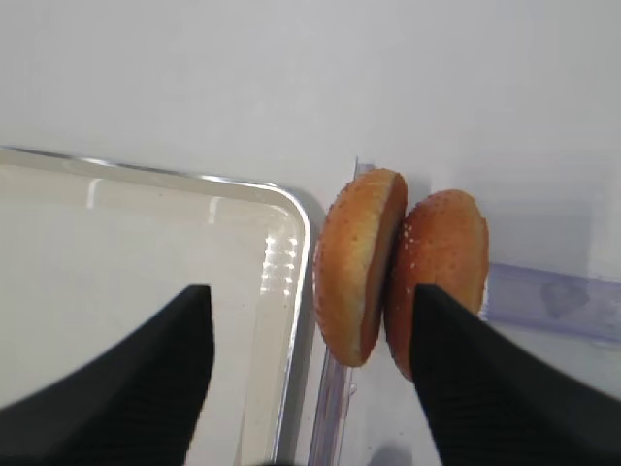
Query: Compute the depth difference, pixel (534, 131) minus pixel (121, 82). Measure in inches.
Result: -1.9 inches
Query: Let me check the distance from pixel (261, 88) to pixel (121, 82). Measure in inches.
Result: 3.9 inches
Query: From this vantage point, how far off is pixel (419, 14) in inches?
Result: 11.7 inches
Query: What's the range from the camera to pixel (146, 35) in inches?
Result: 12.9 inches
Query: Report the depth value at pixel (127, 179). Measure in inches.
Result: 12.5 inches
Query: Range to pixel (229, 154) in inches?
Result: 12.3 inches
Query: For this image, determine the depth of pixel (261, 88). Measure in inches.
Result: 12.3 inches
